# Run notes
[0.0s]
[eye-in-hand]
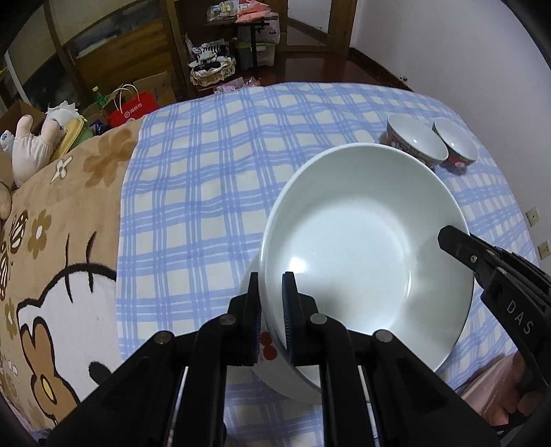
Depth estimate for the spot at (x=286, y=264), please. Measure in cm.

Approx. 14.3 centimetres.

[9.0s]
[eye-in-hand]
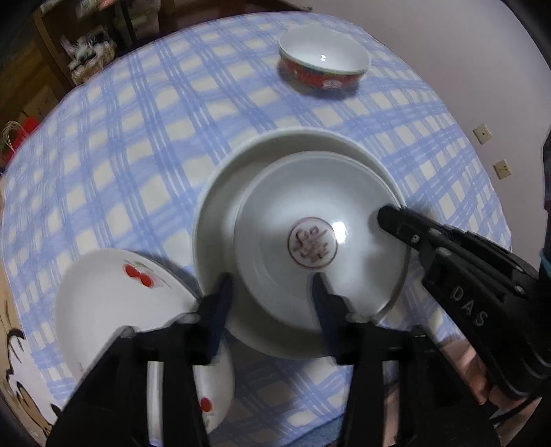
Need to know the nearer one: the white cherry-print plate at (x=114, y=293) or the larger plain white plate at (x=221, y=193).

The larger plain white plate.

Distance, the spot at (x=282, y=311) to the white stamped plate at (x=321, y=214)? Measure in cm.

Approx. 7.8 centimetres.

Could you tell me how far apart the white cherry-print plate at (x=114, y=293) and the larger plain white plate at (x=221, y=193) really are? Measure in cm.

Approx. 14.0 centimetres.

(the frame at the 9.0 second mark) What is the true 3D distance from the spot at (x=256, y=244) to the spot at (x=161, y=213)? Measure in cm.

Approx. 9.5 centimetres.

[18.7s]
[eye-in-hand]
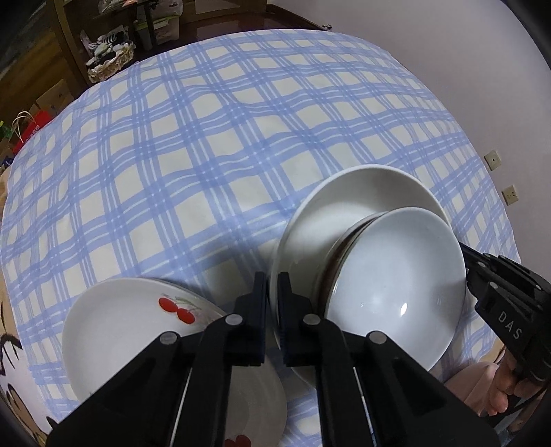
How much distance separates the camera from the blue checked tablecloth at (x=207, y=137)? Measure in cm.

Approx. 18.5 centimetres.

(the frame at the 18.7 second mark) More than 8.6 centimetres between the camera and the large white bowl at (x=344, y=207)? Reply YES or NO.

YES.

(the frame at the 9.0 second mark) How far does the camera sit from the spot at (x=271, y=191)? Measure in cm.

Approx. 14.1 centimetres.

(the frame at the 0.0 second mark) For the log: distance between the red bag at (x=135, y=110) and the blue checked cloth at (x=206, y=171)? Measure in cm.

Approx. 77.3 centimetres.

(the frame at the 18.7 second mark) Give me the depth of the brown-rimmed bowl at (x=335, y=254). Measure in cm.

Approx. 10.5 centimetres.

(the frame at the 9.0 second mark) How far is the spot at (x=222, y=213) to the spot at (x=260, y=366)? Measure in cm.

Approx. 14.1 centimetres.

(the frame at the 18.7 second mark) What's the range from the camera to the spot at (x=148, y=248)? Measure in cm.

Approx. 15.3 centimetres.

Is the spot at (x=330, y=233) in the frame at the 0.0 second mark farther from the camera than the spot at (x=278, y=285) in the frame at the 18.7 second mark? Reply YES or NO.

YES.

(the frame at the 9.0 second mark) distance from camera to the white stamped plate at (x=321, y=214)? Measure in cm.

Approx. 16.2 centimetres.

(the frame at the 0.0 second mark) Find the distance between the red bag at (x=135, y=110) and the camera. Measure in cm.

Approx. 68.2 centimetres.

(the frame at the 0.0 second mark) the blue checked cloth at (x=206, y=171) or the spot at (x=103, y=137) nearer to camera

The blue checked cloth at (x=206, y=171).

